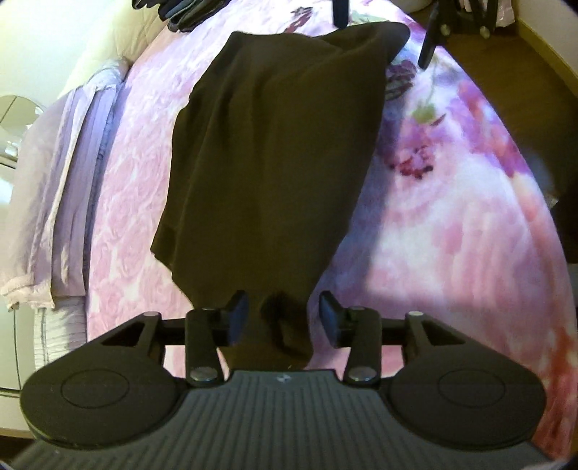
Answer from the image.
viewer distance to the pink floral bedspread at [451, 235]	17.1 centimetres
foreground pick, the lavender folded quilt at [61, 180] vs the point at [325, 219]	the point at [325, 219]
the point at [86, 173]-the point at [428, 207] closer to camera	the point at [428, 207]
